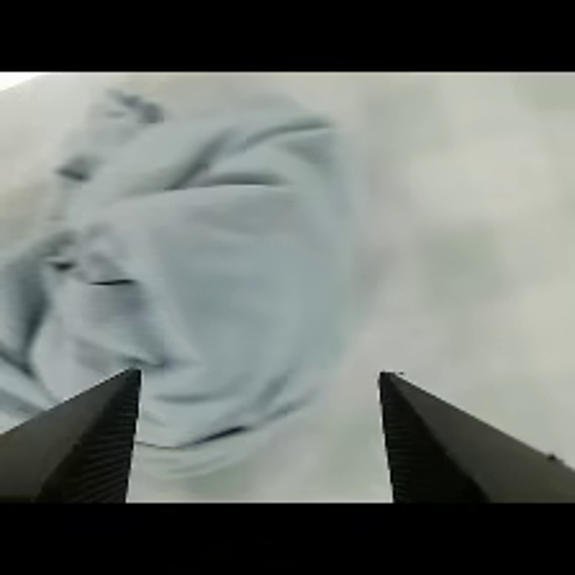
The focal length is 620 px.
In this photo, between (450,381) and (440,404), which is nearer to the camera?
(440,404)

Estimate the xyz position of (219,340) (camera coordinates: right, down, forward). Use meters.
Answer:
(-0.027, 0.023, 0.338)

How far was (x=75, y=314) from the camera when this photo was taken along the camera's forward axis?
1.154 ft

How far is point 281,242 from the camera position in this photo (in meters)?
0.334

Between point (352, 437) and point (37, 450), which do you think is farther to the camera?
point (352, 437)

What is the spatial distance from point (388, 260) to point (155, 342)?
0.134 metres

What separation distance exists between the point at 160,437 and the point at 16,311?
0.114 metres

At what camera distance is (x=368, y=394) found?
31.7cm

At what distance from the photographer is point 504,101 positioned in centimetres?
31.1

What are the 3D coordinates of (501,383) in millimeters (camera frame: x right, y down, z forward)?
(114, 42, 301)

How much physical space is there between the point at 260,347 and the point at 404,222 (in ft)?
0.330

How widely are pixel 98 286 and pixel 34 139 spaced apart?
105 millimetres

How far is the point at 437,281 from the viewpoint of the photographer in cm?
31.3

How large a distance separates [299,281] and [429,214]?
76 millimetres

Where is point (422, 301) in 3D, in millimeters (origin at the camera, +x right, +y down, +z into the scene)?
(78, 2, 314)

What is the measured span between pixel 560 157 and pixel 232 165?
0.549 feet

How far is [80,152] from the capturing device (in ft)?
1.200

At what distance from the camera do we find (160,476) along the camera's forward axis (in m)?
0.342

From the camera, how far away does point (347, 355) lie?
0.321 meters

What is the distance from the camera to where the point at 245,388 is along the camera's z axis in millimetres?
333
